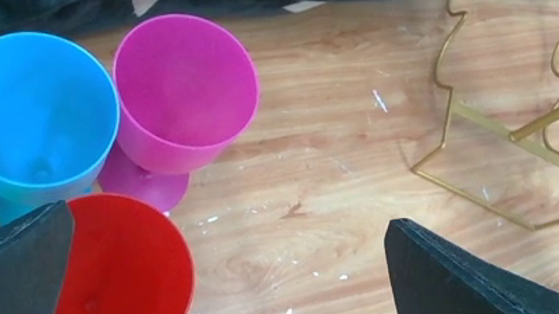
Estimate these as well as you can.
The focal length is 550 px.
Q1. In a left-right flipped copy of this image, is the red cup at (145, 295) to the left or right of the gripper?
A1. right

Q2. To fix the centring error on the red cup, should the camera be rotated right or left?
A2. left

